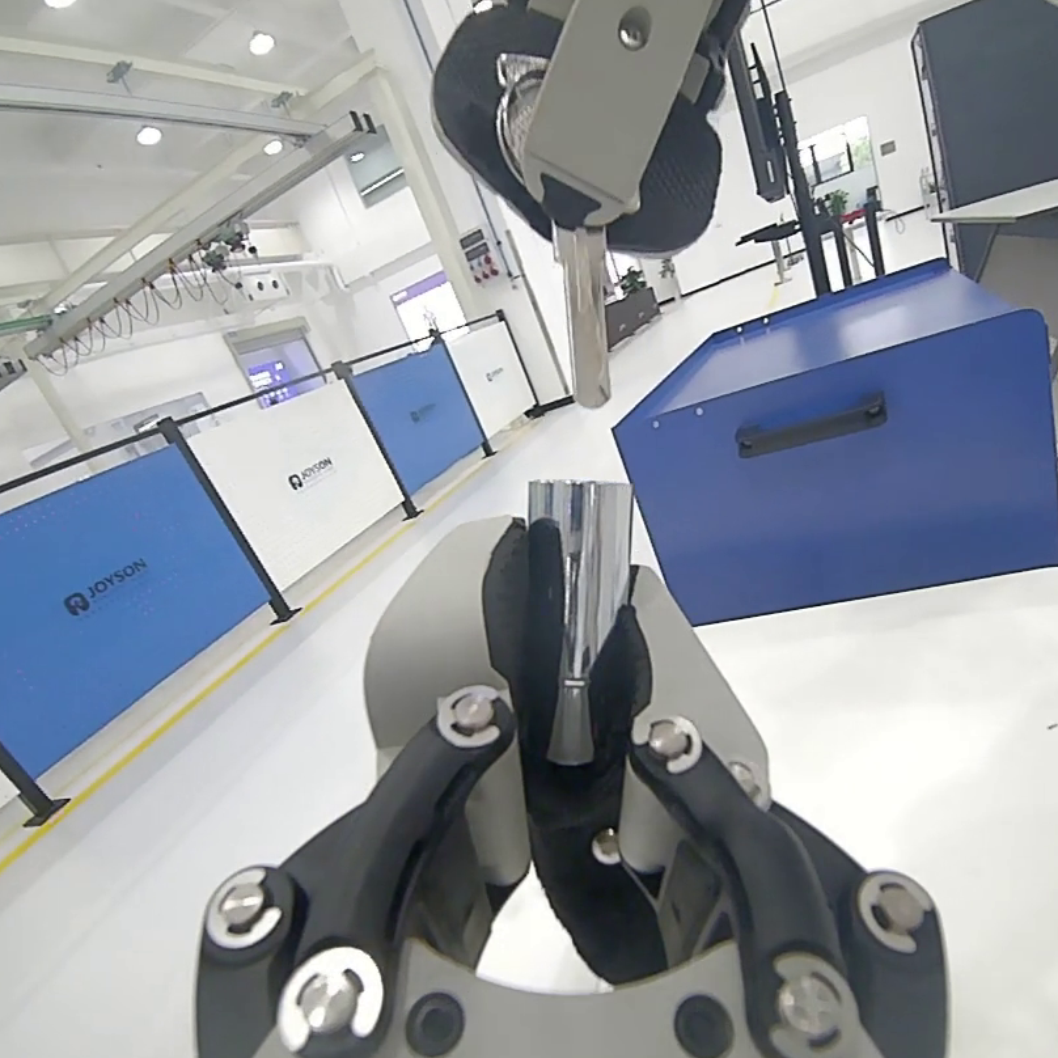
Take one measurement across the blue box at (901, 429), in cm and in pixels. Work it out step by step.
Actual size: about 40.5 cm
Edges: (627, 476), (1052, 404)
Apparent size = sqrt((1052 - 627)^2 + (476 - 404)^2) = 431 px
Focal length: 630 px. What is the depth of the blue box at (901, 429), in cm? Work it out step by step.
Distance from the camera = focal length * actual size / apparent size = 630 * 40.5 / 431 = 59.2 cm
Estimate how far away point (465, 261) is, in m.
5.770
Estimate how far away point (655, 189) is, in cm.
12.3
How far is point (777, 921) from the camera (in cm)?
6.6
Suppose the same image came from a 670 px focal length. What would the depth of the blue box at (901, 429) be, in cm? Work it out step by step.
Distance from the camera = focal length * actual size / apparent size = 670 * 40.5 / 431 = 63.0 cm
